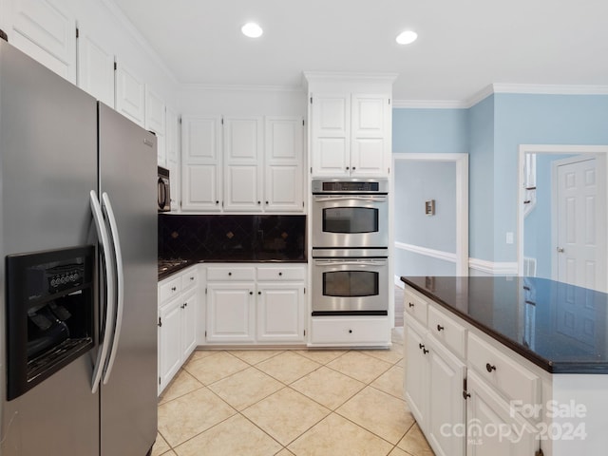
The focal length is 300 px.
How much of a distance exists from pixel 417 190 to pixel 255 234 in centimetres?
356

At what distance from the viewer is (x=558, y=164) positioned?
4.12 metres

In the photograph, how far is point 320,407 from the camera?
6.95ft

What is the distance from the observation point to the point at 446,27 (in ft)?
7.34

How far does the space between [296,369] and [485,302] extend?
1.80 meters

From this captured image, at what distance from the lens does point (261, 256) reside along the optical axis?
344cm

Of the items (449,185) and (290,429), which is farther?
(449,185)

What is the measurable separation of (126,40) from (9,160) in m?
1.95

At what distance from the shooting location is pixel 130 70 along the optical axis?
7.32 feet

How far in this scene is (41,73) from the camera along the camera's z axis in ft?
2.78

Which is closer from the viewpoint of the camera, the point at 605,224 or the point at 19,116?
the point at 19,116

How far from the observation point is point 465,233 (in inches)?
143

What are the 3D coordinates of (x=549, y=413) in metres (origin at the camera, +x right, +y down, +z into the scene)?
(0.70, 0.53, 0.85)

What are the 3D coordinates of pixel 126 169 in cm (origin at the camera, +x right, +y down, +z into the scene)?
(-76, -25, 129)

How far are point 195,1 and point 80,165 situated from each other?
162 cm

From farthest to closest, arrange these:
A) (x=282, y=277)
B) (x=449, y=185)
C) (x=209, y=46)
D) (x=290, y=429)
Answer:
(x=449, y=185) > (x=282, y=277) > (x=209, y=46) > (x=290, y=429)

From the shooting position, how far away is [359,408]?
2094 mm

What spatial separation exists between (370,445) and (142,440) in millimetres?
1235

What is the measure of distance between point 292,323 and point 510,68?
129 inches

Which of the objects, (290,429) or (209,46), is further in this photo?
(209,46)

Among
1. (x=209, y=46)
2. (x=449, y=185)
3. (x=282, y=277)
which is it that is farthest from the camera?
(x=449, y=185)

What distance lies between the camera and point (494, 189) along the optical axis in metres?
3.24

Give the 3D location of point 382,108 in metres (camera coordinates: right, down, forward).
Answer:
(0.79, -1.21, 3.04)
